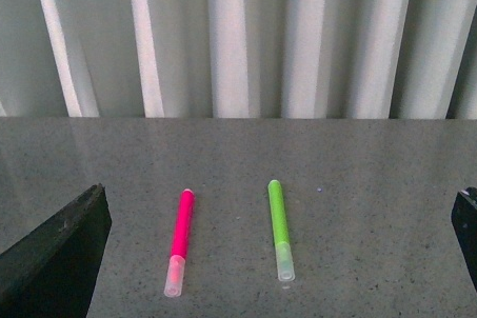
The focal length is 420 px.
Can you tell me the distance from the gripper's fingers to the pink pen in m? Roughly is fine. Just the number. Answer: 0.36
